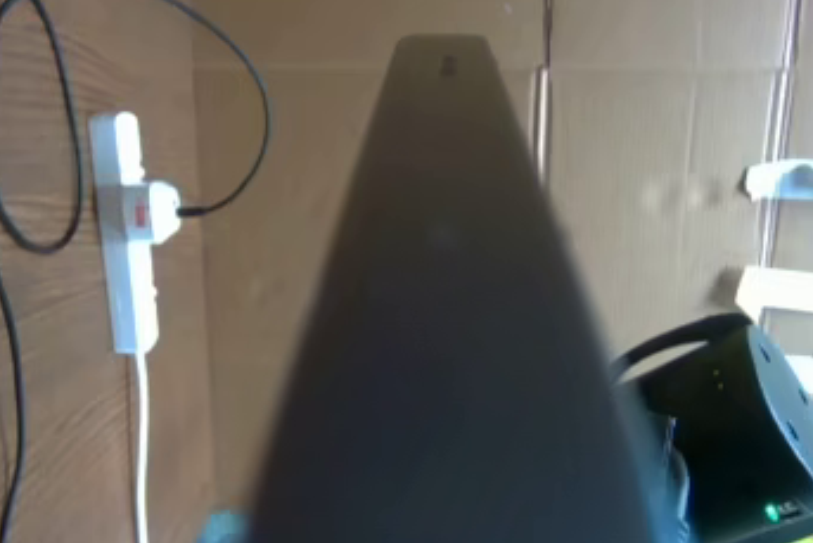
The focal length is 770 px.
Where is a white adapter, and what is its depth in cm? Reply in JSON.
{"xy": [136, 202], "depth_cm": 63.8}
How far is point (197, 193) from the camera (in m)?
0.998
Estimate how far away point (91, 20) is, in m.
0.637
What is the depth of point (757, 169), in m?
1.000
